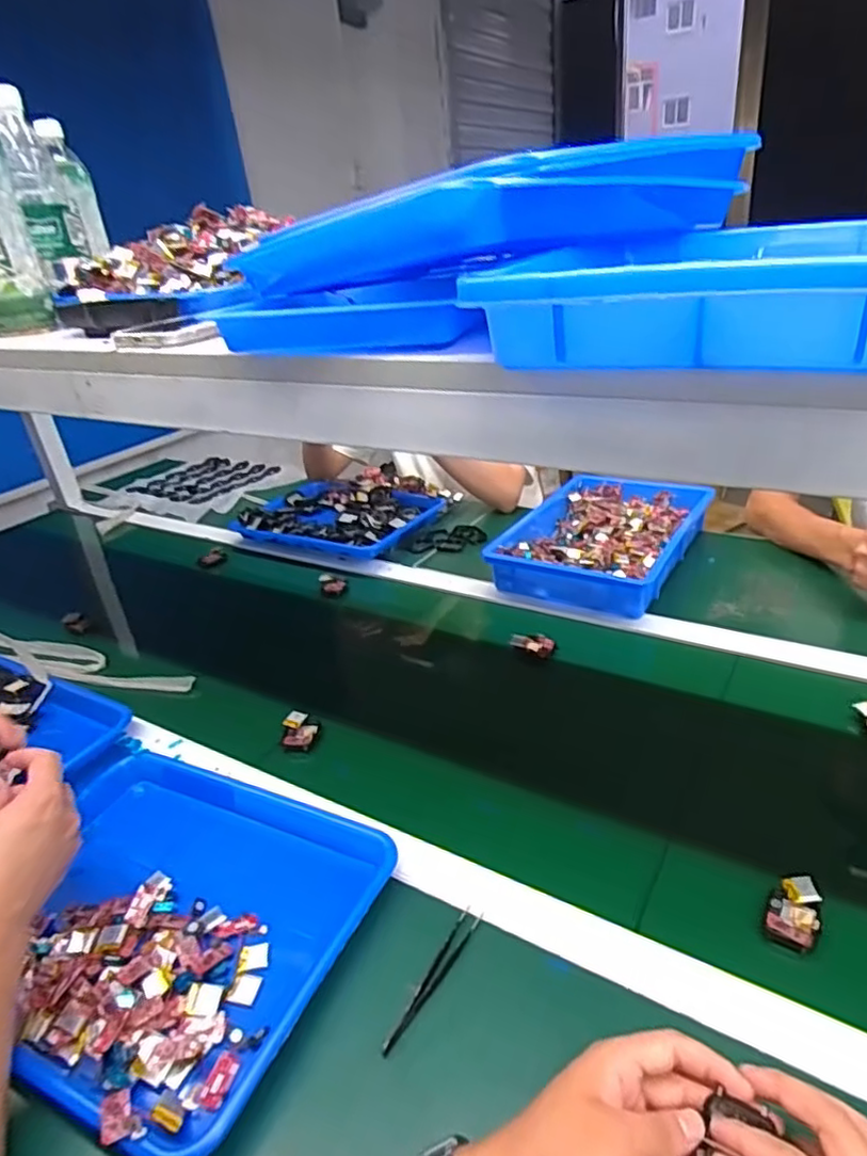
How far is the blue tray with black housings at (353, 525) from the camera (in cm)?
122.9
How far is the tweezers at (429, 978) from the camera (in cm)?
48.8
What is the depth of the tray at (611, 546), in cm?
101.5
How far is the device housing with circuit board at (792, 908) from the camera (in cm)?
50.6
